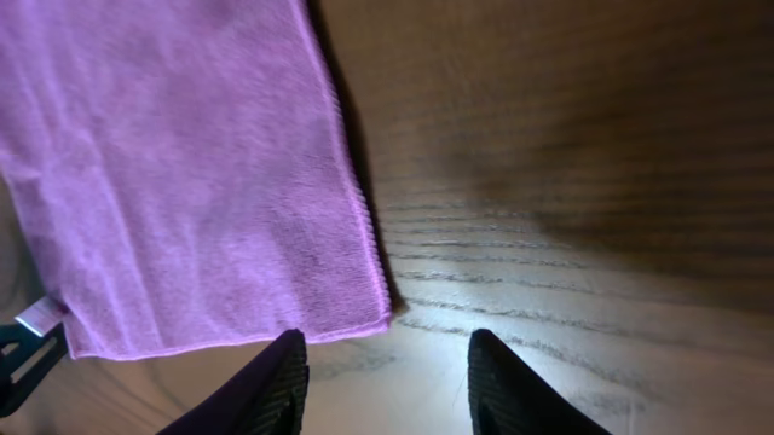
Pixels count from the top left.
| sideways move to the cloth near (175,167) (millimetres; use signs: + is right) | -110 |
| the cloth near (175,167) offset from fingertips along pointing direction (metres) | 0.12 |
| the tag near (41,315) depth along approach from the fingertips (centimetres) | 15 |
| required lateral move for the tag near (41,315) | left |
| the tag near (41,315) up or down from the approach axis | down |
